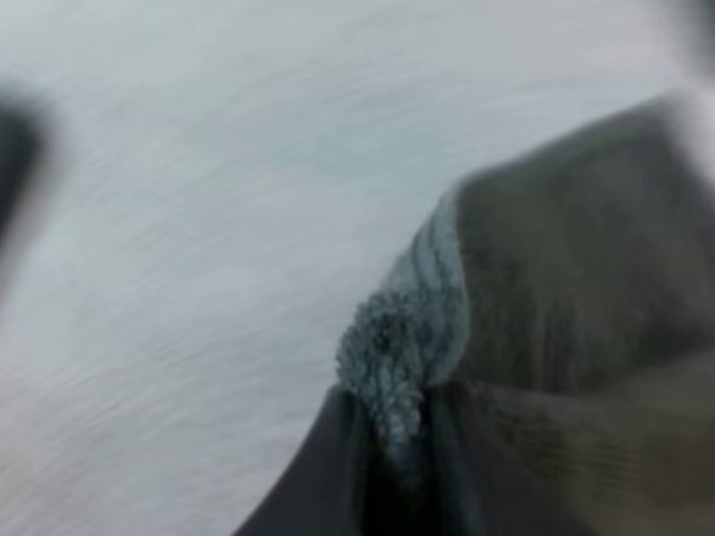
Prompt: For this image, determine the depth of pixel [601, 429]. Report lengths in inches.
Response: Roughly 11.6 in

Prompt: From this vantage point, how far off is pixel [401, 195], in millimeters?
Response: Roughly 343 mm

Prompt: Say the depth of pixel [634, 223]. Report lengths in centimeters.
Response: Roughly 31.5 cm

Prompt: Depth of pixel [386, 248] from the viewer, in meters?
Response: Roughly 0.337 m

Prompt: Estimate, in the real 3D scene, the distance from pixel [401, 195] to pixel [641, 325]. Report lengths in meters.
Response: Roughly 0.118 m

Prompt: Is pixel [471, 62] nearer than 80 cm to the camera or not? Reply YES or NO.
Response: YES

